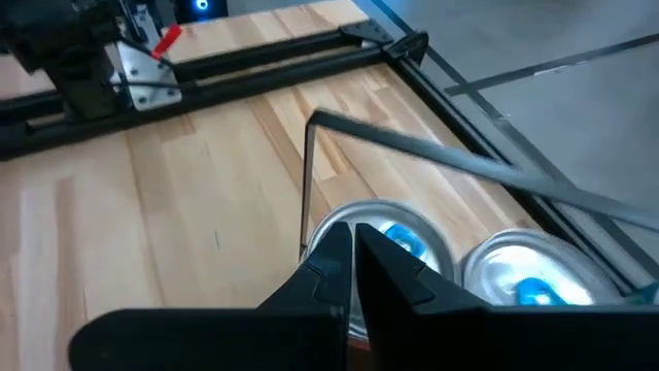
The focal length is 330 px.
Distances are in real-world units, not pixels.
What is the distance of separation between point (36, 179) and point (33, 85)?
0.153 metres

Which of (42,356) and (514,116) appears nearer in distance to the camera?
(42,356)

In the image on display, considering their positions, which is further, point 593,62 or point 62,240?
point 593,62

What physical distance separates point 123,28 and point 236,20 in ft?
0.543

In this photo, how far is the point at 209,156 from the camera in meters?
0.359

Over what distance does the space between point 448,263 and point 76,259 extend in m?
0.308

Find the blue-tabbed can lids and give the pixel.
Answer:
[408,240]

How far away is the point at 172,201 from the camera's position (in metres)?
0.324

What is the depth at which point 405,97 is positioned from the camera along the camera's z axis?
441 millimetres

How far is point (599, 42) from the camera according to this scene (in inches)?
89.49

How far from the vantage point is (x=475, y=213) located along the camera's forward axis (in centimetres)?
34.2

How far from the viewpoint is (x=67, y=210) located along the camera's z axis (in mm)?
309

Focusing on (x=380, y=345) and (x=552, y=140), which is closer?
(x=380, y=345)

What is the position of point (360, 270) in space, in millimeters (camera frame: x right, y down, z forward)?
(9, 24, 92)

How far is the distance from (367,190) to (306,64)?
0.199 meters

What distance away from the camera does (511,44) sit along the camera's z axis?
218.7 centimetres

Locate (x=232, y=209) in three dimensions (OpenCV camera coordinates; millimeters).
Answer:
(-91, 26, 323)

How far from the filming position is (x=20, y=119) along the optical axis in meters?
0.356
